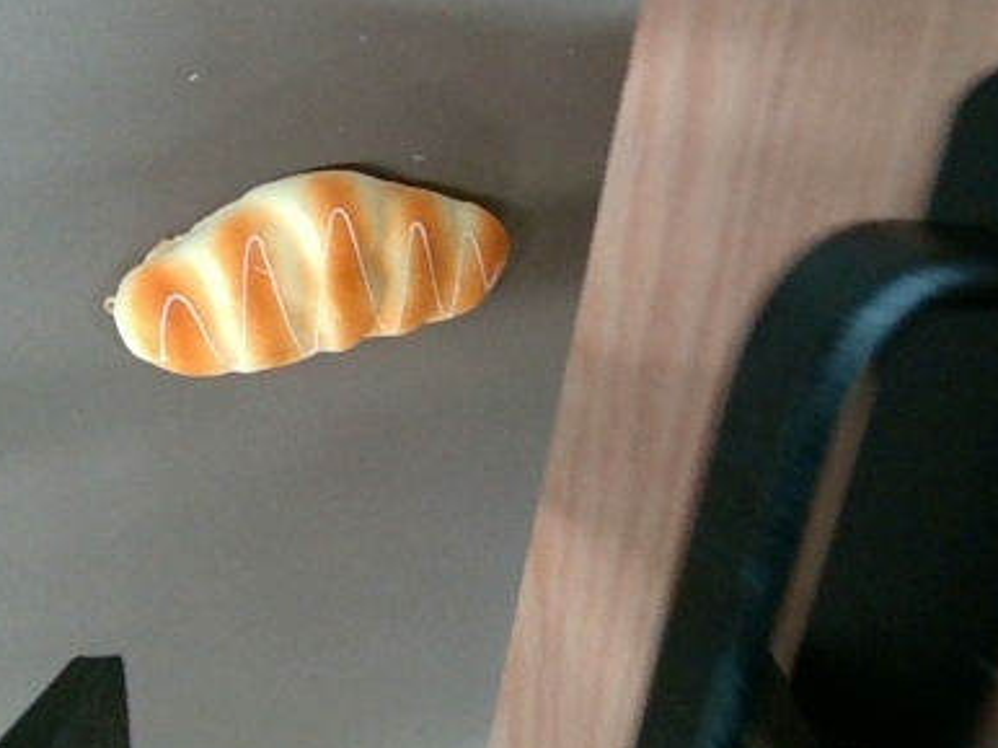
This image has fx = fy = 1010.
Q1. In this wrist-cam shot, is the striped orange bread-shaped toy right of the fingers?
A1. no

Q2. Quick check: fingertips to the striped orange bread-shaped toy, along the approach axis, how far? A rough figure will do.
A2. 7 inches

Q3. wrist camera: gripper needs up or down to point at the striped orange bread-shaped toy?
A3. up

